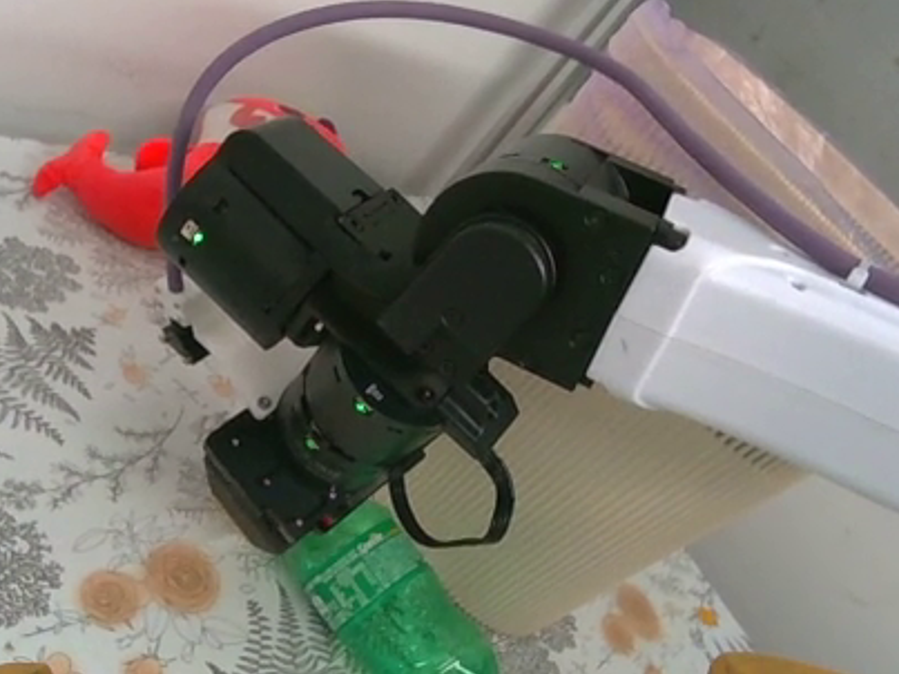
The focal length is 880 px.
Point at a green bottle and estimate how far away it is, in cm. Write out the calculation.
Pixel: (395, 610)
Endpoints: (347, 652), (437, 579)
Span in the image = sqrt((437 - 347)^2 + (652 - 579)^2) = 116 px
Physical span: about 5.9 cm
Depth = focal length * physical span / span in the image = 880 * 5.9 / 116 = 44.8 cm
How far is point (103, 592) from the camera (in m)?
0.41
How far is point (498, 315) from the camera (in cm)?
26.3
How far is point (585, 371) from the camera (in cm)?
27.2
